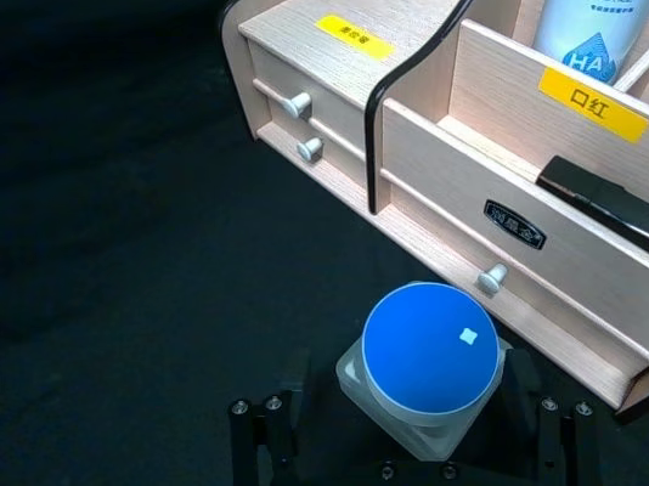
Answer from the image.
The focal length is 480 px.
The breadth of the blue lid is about 0.05 metres.
